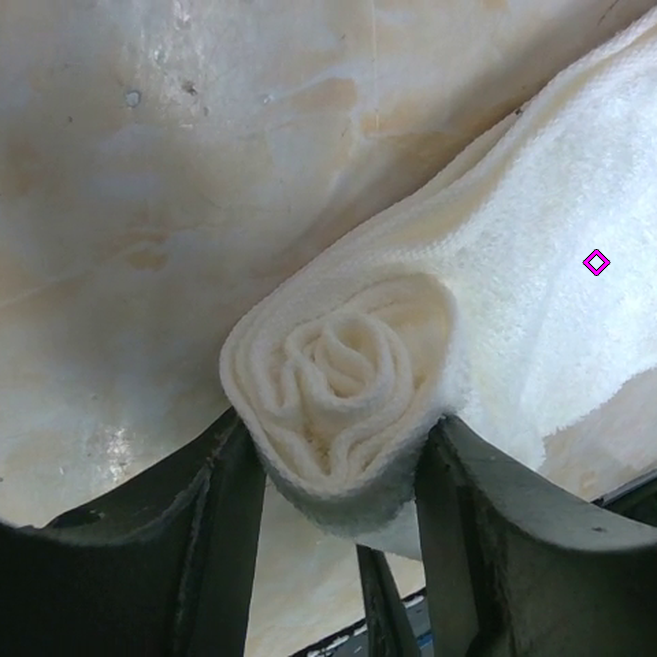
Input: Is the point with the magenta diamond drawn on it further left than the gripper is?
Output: no
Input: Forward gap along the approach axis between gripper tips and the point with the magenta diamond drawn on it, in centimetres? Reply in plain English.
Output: The approach depth from the fingertips to the point with the magenta diamond drawn on it is about 5.2 centimetres.
